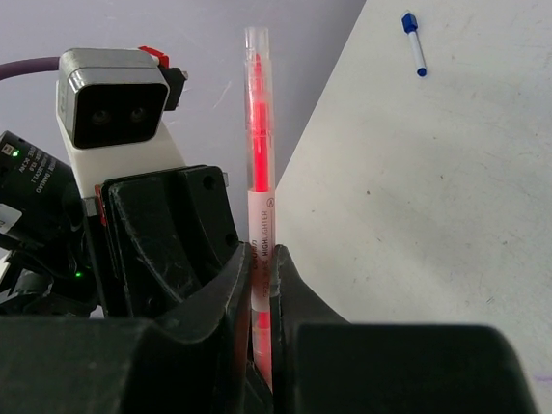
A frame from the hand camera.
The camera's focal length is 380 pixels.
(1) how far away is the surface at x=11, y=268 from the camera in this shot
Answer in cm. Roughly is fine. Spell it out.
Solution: thirty centimetres
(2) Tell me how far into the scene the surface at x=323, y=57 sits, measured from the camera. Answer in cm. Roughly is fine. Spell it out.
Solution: sixty-eight centimetres
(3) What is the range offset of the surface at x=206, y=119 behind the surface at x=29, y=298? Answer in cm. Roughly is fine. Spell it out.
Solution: forty-one centimetres
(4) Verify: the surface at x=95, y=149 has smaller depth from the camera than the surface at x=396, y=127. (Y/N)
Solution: Y
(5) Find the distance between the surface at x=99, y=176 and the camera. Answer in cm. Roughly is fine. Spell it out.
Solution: nineteen centimetres
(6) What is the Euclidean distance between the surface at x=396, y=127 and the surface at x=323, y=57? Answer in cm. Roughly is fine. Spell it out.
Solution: thirty centimetres
